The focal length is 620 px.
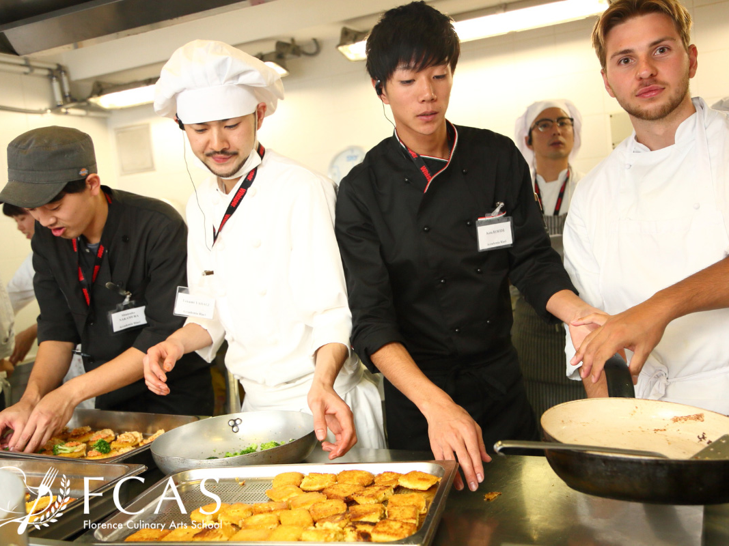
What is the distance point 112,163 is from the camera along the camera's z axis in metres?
5.91

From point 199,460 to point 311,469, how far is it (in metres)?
0.23

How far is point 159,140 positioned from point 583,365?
5214mm

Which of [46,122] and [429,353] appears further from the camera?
[46,122]

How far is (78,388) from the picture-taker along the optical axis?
71.7 inches

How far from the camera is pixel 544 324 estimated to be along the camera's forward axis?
2854 millimetres

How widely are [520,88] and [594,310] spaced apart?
337 centimetres

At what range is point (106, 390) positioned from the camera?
186cm

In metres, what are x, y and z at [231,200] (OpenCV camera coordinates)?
(-0.39, -0.21, 1.84)

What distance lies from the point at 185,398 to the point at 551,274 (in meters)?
1.33

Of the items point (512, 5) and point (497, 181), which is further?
point (512, 5)

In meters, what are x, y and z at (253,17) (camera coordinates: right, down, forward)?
(-0.82, -1.91, 4.65)

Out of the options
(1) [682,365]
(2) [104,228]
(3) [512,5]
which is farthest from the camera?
(3) [512,5]

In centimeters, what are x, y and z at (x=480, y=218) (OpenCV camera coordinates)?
(32, -15, 173)

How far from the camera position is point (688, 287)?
123 centimetres

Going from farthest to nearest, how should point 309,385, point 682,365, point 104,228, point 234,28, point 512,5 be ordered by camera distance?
point 234,28, point 512,5, point 104,228, point 309,385, point 682,365

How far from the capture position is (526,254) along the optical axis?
1.72 meters

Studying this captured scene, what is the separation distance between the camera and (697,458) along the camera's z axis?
817 millimetres

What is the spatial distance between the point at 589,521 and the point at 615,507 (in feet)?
0.23

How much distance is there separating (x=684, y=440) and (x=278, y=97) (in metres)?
1.44

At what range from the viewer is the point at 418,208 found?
1.71 m

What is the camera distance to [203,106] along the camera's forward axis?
5.51 ft

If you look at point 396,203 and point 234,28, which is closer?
point 396,203
